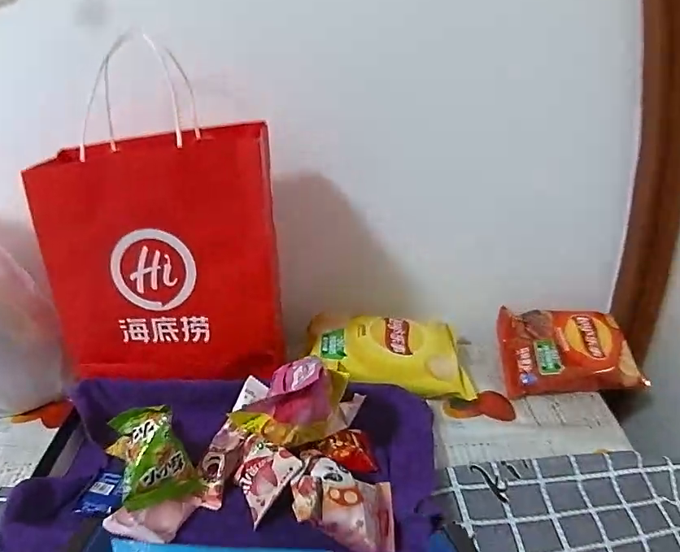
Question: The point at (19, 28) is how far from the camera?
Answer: Close to 45.2 cm.

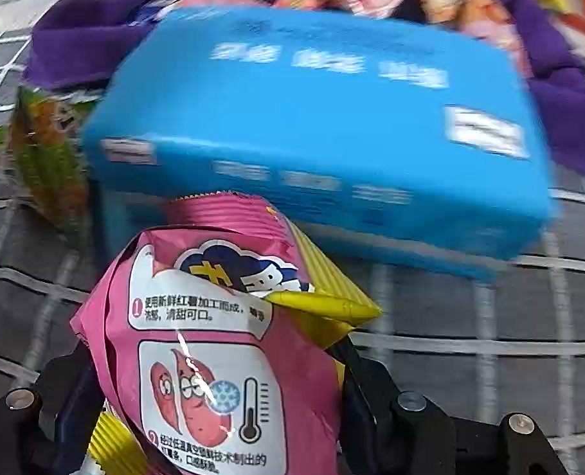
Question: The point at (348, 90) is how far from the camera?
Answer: Close to 11.5 cm.

